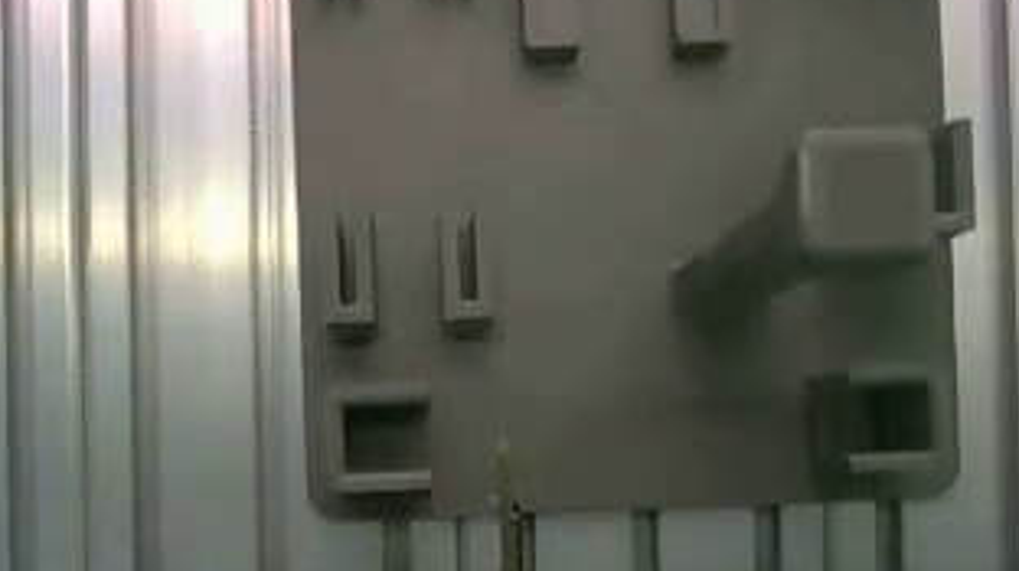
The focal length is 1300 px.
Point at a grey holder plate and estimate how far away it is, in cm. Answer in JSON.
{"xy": [635, 177], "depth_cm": 40.7}
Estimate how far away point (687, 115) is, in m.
0.408
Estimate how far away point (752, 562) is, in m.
0.414
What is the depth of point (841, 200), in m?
0.271
